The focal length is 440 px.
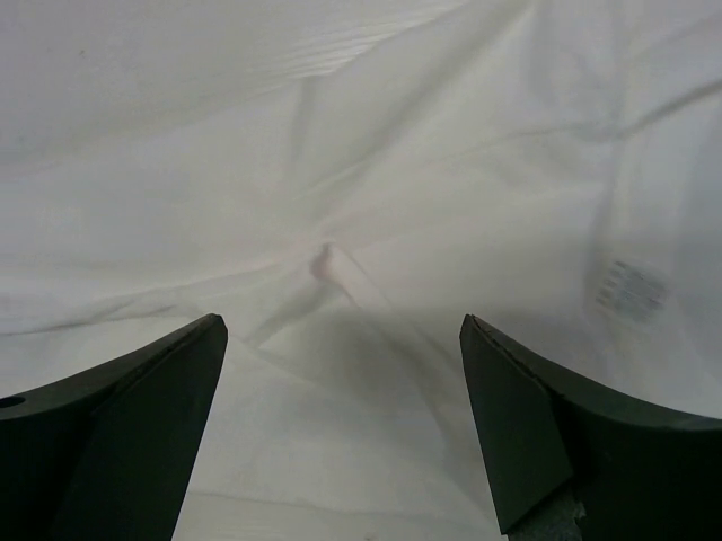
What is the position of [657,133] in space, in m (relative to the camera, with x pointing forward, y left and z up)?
(0.177, -0.120, 0.058)

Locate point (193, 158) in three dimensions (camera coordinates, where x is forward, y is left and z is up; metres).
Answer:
(0.236, 0.090, 0.064)

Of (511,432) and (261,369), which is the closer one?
(511,432)

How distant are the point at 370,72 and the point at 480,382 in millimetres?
148

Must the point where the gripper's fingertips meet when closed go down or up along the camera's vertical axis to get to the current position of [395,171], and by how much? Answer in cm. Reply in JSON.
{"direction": "up", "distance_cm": 6.6}

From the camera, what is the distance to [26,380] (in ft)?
1.007

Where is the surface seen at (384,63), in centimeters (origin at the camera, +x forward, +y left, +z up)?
(20.0, -1.0, 9.7)

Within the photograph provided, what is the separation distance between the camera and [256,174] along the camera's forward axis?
227 millimetres

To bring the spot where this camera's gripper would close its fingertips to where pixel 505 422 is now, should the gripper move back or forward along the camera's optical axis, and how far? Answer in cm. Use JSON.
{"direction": "back", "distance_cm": 4.4}

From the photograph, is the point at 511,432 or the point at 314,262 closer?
the point at 511,432

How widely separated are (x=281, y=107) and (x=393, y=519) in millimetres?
230

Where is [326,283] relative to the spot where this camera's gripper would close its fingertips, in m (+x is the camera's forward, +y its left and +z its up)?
(0.080, 0.012, 0.013)

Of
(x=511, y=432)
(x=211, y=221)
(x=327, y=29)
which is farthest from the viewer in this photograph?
(x=211, y=221)

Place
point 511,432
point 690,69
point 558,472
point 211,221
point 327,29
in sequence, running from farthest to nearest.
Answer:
point 211,221 > point 327,29 > point 690,69 > point 511,432 > point 558,472

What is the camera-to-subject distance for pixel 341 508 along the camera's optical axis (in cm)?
25.6

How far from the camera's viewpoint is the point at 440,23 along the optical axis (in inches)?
7.49

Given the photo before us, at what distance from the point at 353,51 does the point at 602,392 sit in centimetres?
18.0

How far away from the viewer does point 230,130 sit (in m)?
0.227

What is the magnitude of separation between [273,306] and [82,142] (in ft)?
0.484

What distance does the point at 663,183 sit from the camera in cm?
18.0

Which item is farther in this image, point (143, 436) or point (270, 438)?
point (270, 438)

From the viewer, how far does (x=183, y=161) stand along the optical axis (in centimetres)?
23.8

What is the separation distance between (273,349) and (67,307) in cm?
14.6

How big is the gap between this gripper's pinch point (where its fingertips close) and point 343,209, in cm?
8.6

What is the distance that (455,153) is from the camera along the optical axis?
0.655 ft

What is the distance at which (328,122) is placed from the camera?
212 mm

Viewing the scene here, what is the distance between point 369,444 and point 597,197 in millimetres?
168
